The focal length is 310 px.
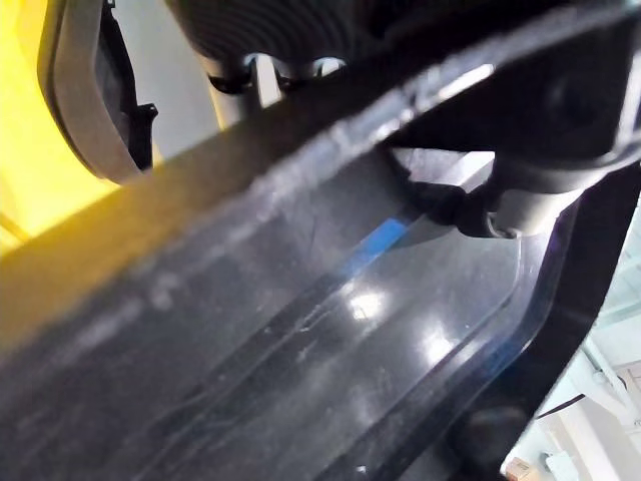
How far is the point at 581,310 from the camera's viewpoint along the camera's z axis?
20.1cm

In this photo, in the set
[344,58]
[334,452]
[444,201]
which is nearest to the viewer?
[344,58]

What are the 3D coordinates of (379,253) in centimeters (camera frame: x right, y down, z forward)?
(1.7, -0.2, 10.1)

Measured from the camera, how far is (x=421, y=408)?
0.155m

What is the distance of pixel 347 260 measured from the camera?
8.7cm

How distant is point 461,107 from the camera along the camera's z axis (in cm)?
6.2

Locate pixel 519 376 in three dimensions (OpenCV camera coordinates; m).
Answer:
(0.120, 0.073, 0.197)

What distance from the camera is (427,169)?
0.327 feet

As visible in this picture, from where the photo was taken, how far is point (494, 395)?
182 mm

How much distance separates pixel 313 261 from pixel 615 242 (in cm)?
15.4

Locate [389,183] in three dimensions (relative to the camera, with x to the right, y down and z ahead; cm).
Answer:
(1.8, -2.2, 9.3)

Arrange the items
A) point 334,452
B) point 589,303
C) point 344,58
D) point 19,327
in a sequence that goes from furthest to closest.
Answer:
point 589,303
point 334,452
point 344,58
point 19,327

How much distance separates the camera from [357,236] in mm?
84

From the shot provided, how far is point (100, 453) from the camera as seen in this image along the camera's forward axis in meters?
0.065

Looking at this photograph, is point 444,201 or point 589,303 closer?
point 444,201

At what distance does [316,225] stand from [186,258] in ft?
0.112

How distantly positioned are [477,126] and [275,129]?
3.9 cm

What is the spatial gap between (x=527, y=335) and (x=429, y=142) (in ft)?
0.578

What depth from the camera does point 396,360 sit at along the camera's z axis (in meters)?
0.147

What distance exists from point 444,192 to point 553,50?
0.060 m

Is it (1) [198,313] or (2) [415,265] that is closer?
(1) [198,313]

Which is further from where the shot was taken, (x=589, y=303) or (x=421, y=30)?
(x=589, y=303)
